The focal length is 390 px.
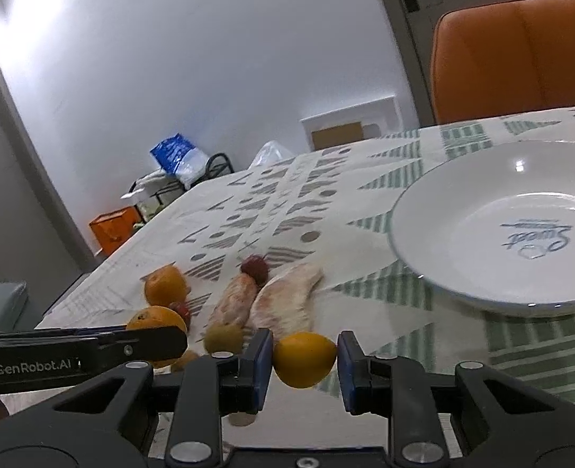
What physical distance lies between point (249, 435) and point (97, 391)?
0.475 ft

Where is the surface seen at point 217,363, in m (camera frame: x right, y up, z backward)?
(-0.017, -0.031, -0.092)

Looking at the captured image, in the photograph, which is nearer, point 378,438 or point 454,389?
point 454,389

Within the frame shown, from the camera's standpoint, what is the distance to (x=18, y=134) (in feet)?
7.239

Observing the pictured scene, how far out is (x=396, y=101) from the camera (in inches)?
63.48

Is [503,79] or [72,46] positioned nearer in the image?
[503,79]

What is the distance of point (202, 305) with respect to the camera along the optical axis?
33.7cm

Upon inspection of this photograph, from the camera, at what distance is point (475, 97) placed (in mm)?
629

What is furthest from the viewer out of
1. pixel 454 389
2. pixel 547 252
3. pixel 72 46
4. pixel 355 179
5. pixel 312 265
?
pixel 72 46

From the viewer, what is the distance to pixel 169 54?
1860 mm

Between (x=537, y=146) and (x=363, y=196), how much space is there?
0.179 metres

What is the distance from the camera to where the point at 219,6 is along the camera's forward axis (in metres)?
1.645

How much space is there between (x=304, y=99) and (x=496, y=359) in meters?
1.741

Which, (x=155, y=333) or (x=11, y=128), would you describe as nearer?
(x=155, y=333)

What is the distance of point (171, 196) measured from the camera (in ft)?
7.236

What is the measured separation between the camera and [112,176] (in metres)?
2.445

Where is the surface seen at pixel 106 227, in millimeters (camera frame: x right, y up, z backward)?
(-1233, 52, -2500)

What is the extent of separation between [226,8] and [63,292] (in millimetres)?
2215

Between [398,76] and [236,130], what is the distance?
0.856m

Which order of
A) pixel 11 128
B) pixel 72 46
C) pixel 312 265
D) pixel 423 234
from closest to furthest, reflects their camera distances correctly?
pixel 423 234 < pixel 312 265 < pixel 72 46 < pixel 11 128

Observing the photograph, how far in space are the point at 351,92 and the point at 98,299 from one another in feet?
5.016

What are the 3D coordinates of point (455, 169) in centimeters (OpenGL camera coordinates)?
(13.9, 5.4, -30.6)

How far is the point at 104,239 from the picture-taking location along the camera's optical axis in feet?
8.495
